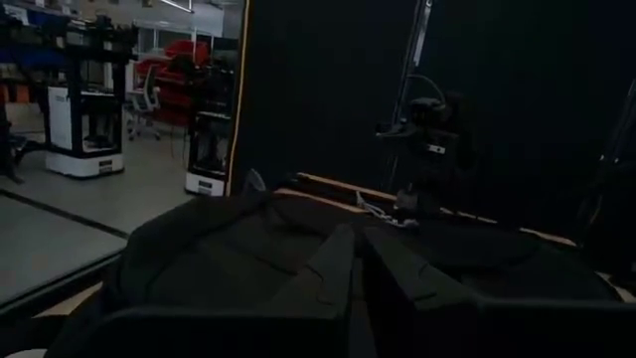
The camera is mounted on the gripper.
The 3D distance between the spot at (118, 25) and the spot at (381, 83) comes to 263 centimetres.
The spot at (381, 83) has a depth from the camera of 128 centimetres.
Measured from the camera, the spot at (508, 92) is 106 centimetres away.
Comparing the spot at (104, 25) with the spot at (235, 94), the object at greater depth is the spot at (104, 25).
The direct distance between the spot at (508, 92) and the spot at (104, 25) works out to 308 centimetres.
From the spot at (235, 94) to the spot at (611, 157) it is 152 centimetres.
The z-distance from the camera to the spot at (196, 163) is 313 centimetres.
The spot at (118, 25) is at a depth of 273 centimetres.
